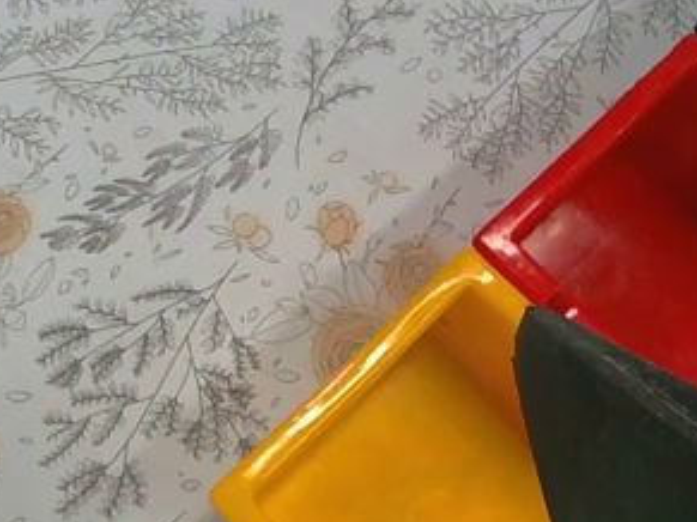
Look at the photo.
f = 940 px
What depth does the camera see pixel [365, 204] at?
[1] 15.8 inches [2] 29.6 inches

1

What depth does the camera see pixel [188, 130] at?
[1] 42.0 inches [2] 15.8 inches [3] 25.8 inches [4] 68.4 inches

2

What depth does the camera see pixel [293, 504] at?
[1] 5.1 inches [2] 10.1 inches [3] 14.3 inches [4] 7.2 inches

3

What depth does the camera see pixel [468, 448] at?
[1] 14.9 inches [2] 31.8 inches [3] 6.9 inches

1

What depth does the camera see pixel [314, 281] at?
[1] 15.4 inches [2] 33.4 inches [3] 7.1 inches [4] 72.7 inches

1

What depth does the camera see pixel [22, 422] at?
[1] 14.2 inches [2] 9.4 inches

1

